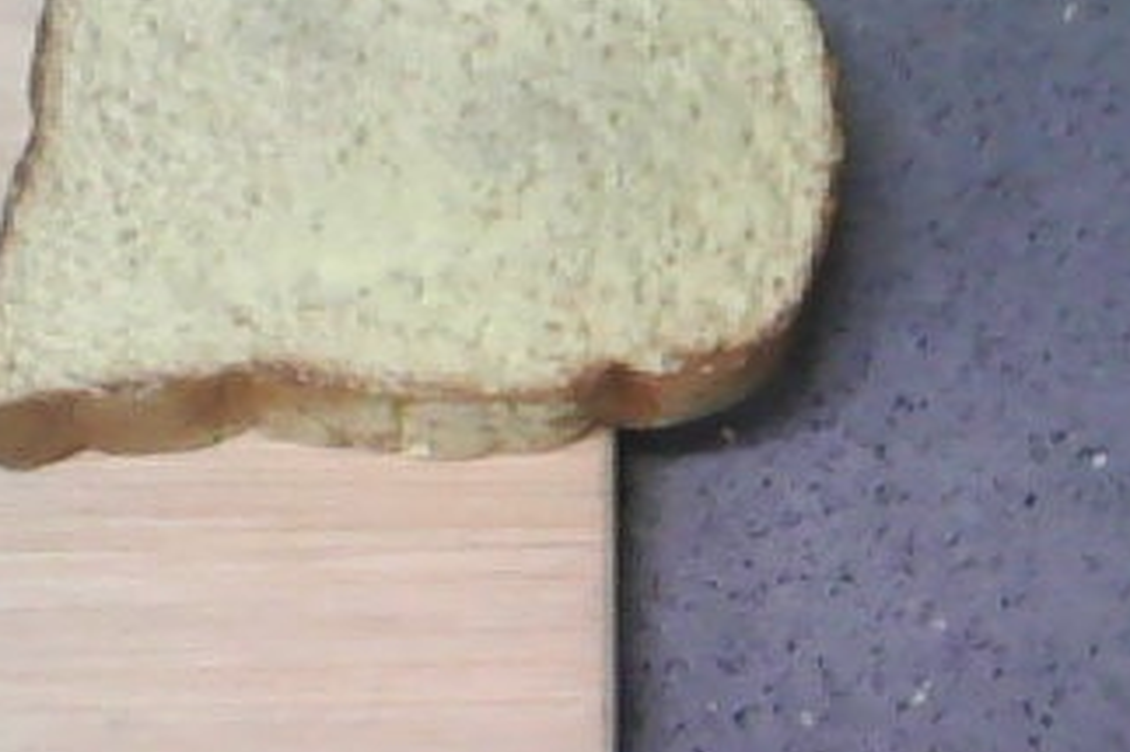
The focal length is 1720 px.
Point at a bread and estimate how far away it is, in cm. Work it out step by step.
Position in the image: (393, 173)
Endpoints: (14, 175), (829, 196)
Apparent span = √((829 - 14)² + (196 - 175)²) = 815 px
Actual span ≈ 13.9 cm
Distance = focal length × actual span / apparent span = 1720 × 13.9 / 815 = 29.3 cm
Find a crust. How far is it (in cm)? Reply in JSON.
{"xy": [183, 410], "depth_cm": 28.0}
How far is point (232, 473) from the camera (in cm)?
28.8
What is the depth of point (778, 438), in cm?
30.8
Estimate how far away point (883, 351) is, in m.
0.32
